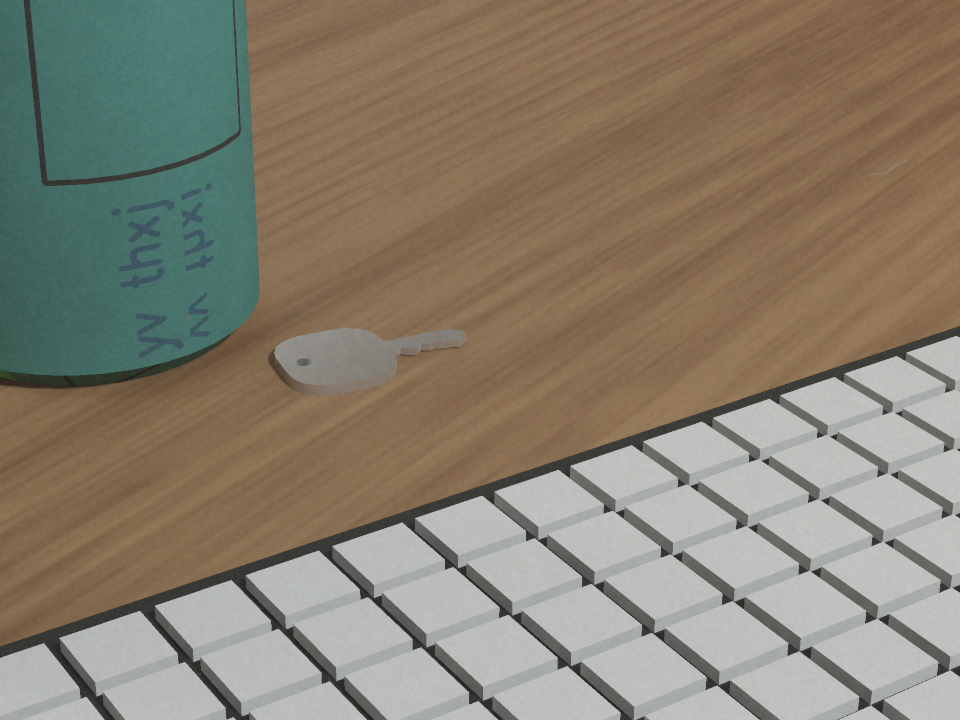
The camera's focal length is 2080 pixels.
For this image, is the camera closer to the key located at (350, 358) or not, when compared with the point at (636, 458)? No.
For this image, is the camera closer to the point at (772, 418) or not, when compared with the point at (896, 99)? Yes.
For this image, is the camera closer to the point at (573, 527) or not, when compared with the point at (772, 333)? Yes.
For this image, is the camera closer to the point at (658, 372) or not, when compared with the point at (640, 530)? No.
